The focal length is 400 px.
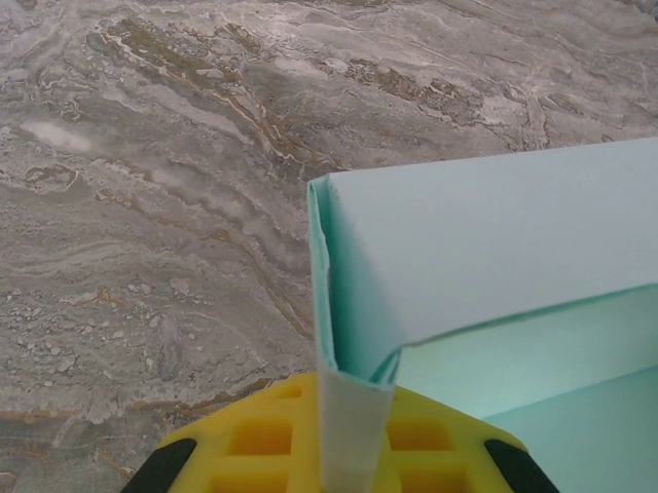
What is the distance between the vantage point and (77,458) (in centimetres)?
16.0

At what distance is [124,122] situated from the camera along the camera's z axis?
8.87 inches

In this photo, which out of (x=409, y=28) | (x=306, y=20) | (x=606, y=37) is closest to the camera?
(x=306, y=20)

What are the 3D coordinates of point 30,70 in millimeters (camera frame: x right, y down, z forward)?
(-167, -97, 219)

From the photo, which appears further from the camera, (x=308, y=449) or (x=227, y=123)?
(x=227, y=123)

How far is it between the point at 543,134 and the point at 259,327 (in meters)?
0.29

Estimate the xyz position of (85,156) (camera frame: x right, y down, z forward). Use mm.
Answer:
(-131, -48, 210)

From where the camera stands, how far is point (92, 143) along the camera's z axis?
21.4cm

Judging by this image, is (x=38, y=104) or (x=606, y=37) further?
(x=606, y=37)

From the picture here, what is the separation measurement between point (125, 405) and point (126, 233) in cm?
8.2

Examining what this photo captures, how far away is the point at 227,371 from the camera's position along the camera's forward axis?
191 millimetres

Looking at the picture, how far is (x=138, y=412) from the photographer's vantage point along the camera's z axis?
17.3 centimetres

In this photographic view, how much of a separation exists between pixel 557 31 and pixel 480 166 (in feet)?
1.49

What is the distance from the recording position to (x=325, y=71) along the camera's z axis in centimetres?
29.2

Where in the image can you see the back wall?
(494, 248)

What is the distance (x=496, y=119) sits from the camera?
33.3 centimetres

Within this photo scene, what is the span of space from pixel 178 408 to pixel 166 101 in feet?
0.57

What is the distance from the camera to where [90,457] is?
0.531ft
